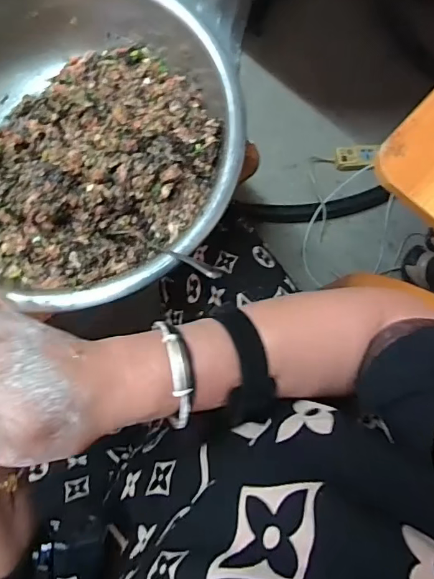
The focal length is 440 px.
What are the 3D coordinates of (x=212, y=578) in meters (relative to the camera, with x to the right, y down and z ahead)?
(-0.004, 0.143, 0.256)

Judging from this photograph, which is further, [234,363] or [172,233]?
[172,233]

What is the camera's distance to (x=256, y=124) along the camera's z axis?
3.630 feet

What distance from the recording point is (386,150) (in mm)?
413

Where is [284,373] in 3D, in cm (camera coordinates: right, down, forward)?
(4.5, 5.4, 32.1)

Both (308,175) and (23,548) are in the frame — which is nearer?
(23,548)

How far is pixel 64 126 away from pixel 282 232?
652 mm

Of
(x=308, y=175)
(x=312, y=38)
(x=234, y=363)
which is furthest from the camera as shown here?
(x=312, y=38)

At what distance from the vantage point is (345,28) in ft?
3.90

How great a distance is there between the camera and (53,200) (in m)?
0.43

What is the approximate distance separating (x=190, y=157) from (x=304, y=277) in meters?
0.65

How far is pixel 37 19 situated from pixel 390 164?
45.6 cm

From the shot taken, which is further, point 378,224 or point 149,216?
point 378,224

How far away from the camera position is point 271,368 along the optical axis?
31.6 centimetres

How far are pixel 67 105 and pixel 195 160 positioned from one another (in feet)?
0.62

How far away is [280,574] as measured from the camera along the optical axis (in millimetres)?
239

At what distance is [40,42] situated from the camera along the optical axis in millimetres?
520

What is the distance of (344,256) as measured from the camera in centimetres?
108.2

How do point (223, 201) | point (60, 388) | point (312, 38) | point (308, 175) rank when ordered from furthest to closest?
1. point (312, 38)
2. point (308, 175)
3. point (223, 201)
4. point (60, 388)

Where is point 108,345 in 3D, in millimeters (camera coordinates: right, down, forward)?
(-69, 33, 285)

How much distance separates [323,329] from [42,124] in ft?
1.31

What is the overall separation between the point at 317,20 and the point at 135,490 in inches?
48.72

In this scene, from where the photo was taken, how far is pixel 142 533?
364 millimetres
